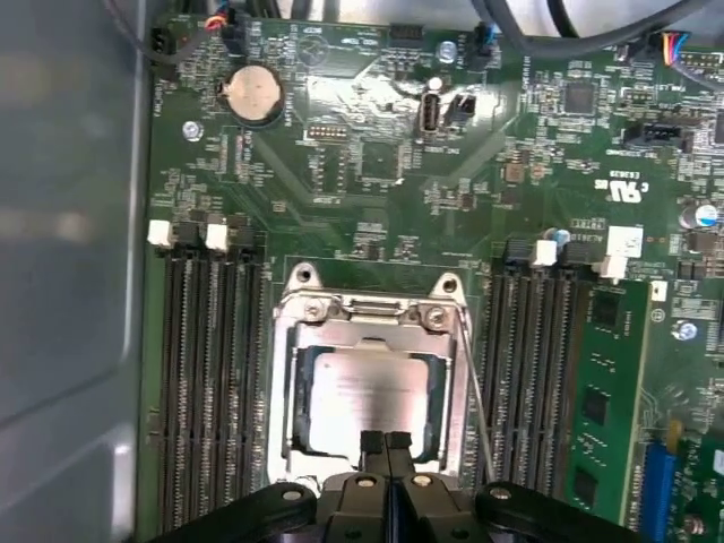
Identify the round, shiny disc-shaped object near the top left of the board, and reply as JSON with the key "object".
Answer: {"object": "coin cell battery"}
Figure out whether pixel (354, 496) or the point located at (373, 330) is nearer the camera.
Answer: pixel (354, 496)
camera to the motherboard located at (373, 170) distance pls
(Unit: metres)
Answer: 0.171
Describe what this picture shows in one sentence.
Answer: A black gripper reaches over a green computer circuit board with a processor in a metal socket frame and long memory slots on both sides.
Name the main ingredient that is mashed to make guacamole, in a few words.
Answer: Ripe avocado
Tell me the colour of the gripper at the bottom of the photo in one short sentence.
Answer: The gripper is black.
